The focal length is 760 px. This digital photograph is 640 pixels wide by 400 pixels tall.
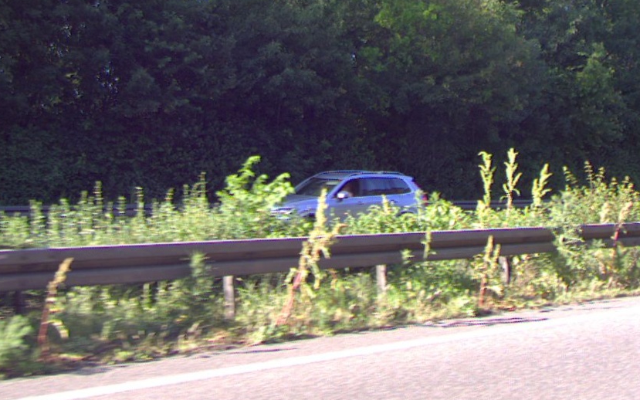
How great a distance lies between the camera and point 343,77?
2959 centimetres

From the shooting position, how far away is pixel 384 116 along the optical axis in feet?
110

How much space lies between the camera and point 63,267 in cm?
579

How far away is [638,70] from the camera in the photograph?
4900cm

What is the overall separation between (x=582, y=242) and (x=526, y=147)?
31.1 m

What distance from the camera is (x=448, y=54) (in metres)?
30.6

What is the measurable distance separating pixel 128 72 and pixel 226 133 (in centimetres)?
470

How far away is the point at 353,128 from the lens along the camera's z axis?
109 feet

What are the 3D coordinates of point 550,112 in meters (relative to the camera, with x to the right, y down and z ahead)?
(11.72, -4.44, 41.87)

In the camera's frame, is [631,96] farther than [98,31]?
Yes

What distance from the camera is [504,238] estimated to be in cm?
920

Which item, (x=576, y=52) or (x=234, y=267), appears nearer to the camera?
(x=234, y=267)

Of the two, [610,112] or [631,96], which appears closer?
[610,112]

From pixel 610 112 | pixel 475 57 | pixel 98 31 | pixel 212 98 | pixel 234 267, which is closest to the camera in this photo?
pixel 234 267

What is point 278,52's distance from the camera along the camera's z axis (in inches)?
1053

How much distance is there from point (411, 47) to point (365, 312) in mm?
24716

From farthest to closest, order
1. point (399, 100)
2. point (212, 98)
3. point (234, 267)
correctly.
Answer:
point (399, 100), point (212, 98), point (234, 267)

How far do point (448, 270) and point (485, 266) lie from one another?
43.3 inches

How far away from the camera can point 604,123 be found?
135 ft

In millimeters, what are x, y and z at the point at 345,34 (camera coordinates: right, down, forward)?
(955, -6319, 30519)

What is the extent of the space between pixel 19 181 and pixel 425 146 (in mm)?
18394

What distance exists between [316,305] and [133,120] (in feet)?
66.4

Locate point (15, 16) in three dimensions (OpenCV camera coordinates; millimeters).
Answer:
(-9563, -5533, 22542)
